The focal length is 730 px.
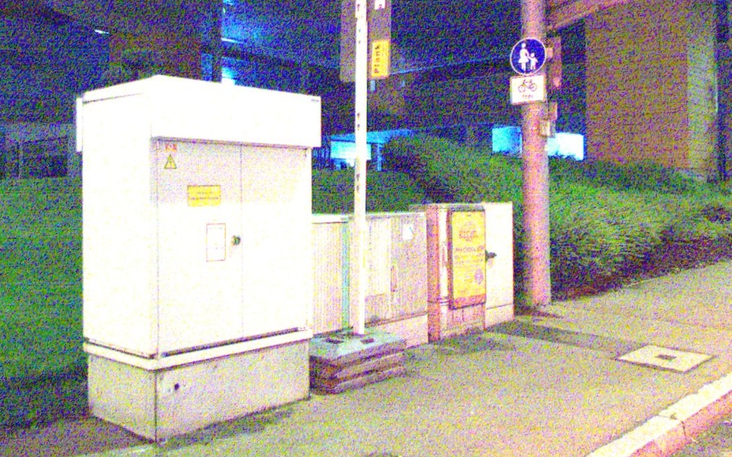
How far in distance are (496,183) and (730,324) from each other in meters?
4.82

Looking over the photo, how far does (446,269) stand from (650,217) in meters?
6.16

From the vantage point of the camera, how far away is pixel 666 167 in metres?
24.0

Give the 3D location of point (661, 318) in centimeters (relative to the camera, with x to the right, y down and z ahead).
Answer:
(294, 86, 815)

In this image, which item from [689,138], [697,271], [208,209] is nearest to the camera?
[208,209]

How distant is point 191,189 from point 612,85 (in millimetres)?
25674

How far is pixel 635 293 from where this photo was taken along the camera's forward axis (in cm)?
984

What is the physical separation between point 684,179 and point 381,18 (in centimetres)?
2007

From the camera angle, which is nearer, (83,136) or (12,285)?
(83,136)

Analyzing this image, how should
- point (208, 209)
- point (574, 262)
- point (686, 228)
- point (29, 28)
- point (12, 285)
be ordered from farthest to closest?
point (29, 28) → point (686, 228) → point (574, 262) → point (12, 285) → point (208, 209)

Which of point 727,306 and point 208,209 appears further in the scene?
point 727,306

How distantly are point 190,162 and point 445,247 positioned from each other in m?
3.38

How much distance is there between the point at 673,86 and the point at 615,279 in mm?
17443

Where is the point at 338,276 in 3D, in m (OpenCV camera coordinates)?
(-0.22, 0.35, 5.58)

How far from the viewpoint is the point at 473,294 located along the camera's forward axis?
719 cm

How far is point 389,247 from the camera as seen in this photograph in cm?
615

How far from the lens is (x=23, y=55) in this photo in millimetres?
52868

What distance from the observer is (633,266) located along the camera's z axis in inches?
477

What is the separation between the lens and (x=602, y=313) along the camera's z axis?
8.34m

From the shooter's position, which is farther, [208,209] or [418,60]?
[418,60]

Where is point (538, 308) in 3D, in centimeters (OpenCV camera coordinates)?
(180, 82, 838)

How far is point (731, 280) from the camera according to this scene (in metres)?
11.5

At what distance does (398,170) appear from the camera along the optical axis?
16.5 meters
